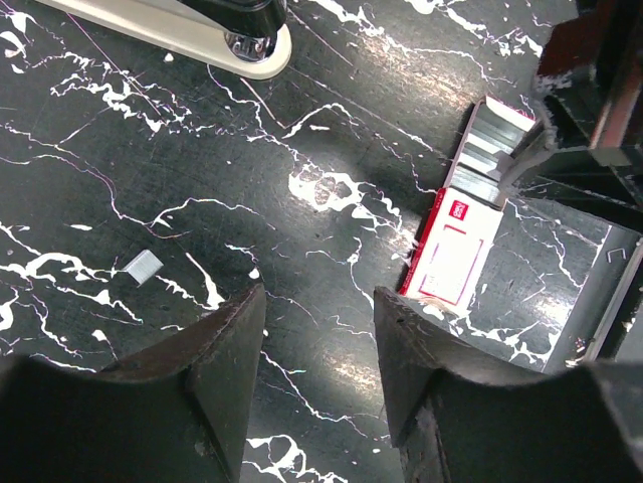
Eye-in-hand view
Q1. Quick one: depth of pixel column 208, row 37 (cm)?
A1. 20.9 centimetres

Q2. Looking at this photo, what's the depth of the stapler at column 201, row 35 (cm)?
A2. 20.9 centimetres

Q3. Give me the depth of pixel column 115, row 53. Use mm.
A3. 206 millimetres

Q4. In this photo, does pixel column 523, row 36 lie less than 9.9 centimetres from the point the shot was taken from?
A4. no

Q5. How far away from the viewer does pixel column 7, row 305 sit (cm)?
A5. 20.6 centimetres

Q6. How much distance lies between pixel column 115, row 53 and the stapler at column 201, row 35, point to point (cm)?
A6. 4.7 centimetres

